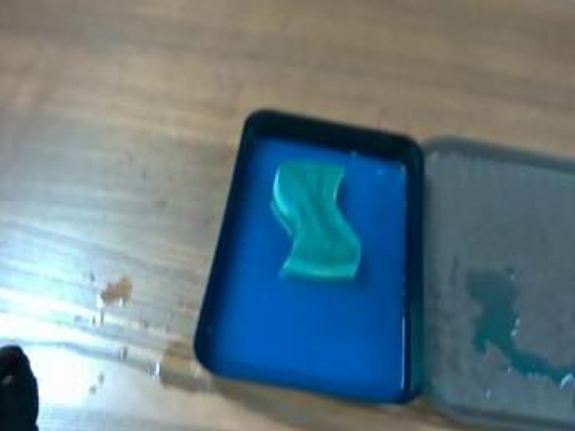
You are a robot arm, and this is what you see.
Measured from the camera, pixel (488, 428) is 461mm away.
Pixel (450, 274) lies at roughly 526mm from the camera.
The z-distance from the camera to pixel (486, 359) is 488mm.
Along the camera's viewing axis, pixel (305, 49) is 660mm out.
